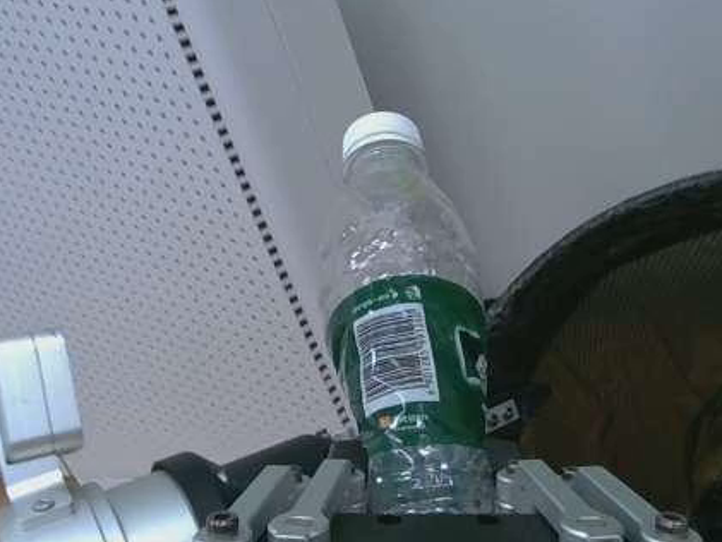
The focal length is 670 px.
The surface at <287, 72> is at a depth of 26.1 inches.
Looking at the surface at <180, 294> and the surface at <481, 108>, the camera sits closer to the surface at <180, 294>.
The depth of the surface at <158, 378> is 33.1 inches.
